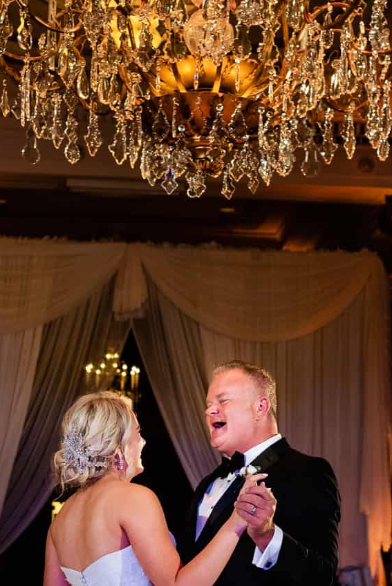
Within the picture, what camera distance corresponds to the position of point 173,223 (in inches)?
525

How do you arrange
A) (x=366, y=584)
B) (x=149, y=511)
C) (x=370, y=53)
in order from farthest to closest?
(x=366, y=584) > (x=370, y=53) > (x=149, y=511)

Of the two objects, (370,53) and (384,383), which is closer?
(370,53)

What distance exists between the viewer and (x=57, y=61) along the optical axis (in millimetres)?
5541

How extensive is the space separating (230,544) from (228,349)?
9.28 meters

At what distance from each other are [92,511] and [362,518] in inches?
366

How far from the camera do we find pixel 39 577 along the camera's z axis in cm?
1453

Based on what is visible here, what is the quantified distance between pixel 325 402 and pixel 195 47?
729cm

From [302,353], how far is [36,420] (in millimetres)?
2458

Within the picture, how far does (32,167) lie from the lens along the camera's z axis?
37.8 feet

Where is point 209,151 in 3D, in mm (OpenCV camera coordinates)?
(51, -547, 5340)

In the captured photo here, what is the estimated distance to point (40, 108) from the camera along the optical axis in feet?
19.0

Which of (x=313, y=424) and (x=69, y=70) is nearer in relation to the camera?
(x=69, y=70)

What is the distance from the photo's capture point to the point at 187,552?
304 centimetres

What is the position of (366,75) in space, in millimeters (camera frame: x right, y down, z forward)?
(706, -896, 5715)

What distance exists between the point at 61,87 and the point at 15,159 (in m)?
5.97

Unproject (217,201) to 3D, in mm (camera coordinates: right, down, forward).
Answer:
(196, -824, 12465)

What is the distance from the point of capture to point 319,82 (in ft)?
18.0

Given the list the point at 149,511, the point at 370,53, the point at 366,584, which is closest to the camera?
the point at 149,511

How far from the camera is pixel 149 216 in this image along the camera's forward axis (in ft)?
43.2

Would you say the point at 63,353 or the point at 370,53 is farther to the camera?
the point at 63,353

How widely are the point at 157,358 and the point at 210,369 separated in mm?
517

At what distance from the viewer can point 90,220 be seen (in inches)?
526
